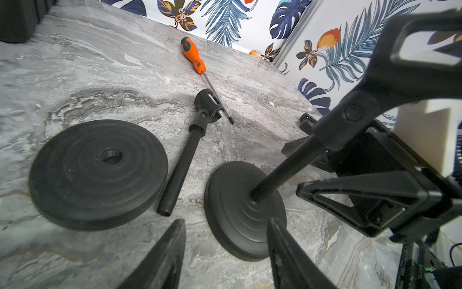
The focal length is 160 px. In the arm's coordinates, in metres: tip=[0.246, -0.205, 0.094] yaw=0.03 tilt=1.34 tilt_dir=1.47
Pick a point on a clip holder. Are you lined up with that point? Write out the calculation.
Clip holder: pixel (181, 170)
Spot straight below the gripper: (183, 263)
Offset right in the image ≈ -0.025 m
Offset up in the image ≈ 0.076 m
Image right, in the arm's axes = (cos(yaw), sin(yaw)) = (cos(0.03), sin(0.03)) = (1.000, 0.030)
Image up, in the arm's axes = (-sin(yaw), cos(yaw)) = (-0.030, 1.000)
Move = offset right × image right + offset up × image up = -0.025 × (1.000, 0.030) + 0.076 × (-0.030, 1.000) = (-0.027, 0.075) m
New position = tip + move = (0.246, -0.205) + (-0.027, 0.075) = (0.219, -0.130) m
Length of the move = √((-0.027)² + 0.075²) = 0.080 m
Lined up (within 0.02 m)? 0.080 ≥ 0.02, so no
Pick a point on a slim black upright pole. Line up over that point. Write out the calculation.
Slim black upright pole: pixel (287, 172)
Spot straight below the gripper: (183, 263)
Offset right in the image ≈ 0.058 m
Offset up in the image ≈ 0.051 m
Image right, in the arm's axes = (cos(yaw), sin(yaw)) = (cos(0.03), sin(0.03)) = (1.000, 0.030)
Image up, in the arm's axes = (-sin(yaw), cos(yaw)) = (-0.030, 1.000)
Move = offset right × image right + offset up × image up = 0.058 × (1.000, 0.030) + 0.051 × (-0.030, 1.000) = (0.056, 0.053) m
New position = tip + move = (0.246, -0.205) + (0.056, 0.053) = (0.302, -0.152) m
Length of the move = √(0.056² + 0.053²) = 0.077 m
Lined up to begin with (within 0.02 m)? 0.077 ≥ 0.02, so no
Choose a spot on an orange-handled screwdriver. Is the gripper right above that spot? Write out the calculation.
Orange-handled screwdriver: pixel (194, 56)
Spot straight below the gripper: (183, 263)
Offset right in the image ≈ -0.059 m (as if seen from straight overhead; perspective puts the point's pixel right of the landing spot)
Offset up in the image ≈ 0.358 m
Image right, in the arm's axes = (cos(yaw), sin(yaw)) = (cos(0.03), sin(0.03)) = (1.000, 0.030)
Image up, in the arm's axes = (-sin(yaw), cos(yaw)) = (-0.030, 1.000)
Move = offset right × image right + offset up × image up = -0.059 × (1.000, 0.030) + 0.358 × (-0.030, 1.000) = (-0.070, 0.356) m
New position = tip + move = (0.246, -0.205) + (-0.070, 0.356) = (0.176, 0.151) m
Length of the move = √((-0.070)² + 0.356²) = 0.363 m
Lined up (within 0.02 m)? 0.363 ≥ 0.02, so no
